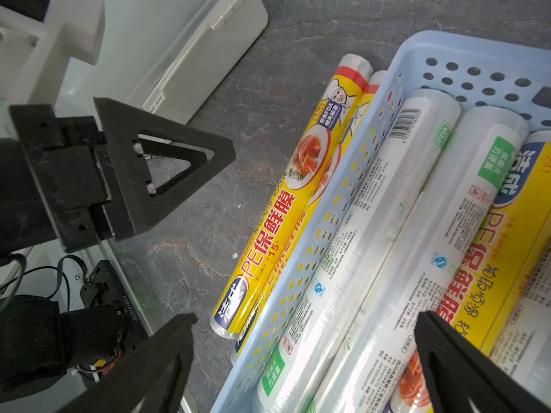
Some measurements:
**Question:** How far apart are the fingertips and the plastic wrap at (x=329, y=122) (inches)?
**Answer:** 7.6 inches

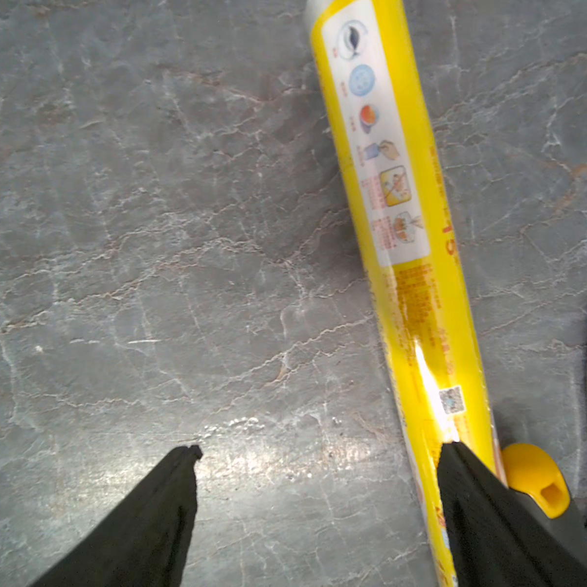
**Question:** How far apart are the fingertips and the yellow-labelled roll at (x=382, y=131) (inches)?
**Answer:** 4.4 inches

